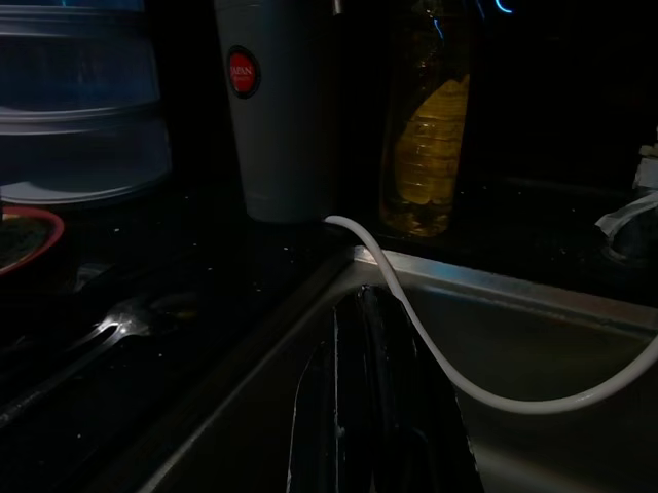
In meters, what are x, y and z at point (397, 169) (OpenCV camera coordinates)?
(0.074, -0.076, 0.454)

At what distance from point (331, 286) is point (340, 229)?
0.075m

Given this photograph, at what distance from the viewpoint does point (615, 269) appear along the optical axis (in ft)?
1.275

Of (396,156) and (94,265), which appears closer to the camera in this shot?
(94,265)

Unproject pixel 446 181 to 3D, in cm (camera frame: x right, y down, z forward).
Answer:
(12.1, -6.1, 43.1)

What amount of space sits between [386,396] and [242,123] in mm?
406

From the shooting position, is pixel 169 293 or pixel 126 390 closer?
pixel 126 390

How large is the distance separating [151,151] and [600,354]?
0.569 m

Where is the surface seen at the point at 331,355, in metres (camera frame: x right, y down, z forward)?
(0.000, 0.023, 0.082)

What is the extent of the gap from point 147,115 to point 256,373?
390 mm

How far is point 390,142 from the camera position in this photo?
447 mm

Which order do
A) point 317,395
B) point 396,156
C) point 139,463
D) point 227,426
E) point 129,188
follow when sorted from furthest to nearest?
point 129,188
point 396,156
point 227,426
point 139,463
point 317,395

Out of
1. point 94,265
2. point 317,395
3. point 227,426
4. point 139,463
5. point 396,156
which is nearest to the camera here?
point 317,395

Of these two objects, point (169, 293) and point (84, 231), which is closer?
point (169, 293)

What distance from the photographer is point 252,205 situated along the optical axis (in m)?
0.476

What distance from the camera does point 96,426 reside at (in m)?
0.233

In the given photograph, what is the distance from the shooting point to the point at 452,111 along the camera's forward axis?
1.309ft

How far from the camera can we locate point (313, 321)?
38.5cm

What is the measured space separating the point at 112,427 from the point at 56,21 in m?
0.433

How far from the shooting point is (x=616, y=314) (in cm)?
36.7

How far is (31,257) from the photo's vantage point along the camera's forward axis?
0.369 metres

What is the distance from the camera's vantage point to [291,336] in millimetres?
360

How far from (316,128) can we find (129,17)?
0.911 feet
